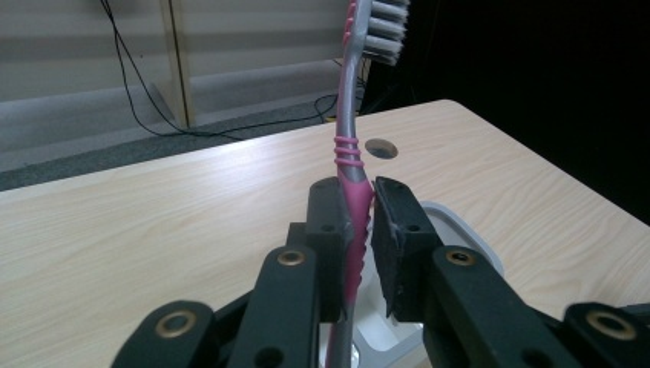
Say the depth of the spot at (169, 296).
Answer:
About 27.9 centimetres
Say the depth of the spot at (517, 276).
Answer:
About 34.9 centimetres
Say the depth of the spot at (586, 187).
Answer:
About 48.8 centimetres
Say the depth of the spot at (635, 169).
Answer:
About 85.1 centimetres
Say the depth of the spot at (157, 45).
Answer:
About 123.7 centimetres
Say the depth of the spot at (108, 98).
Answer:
About 139.4 centimetres
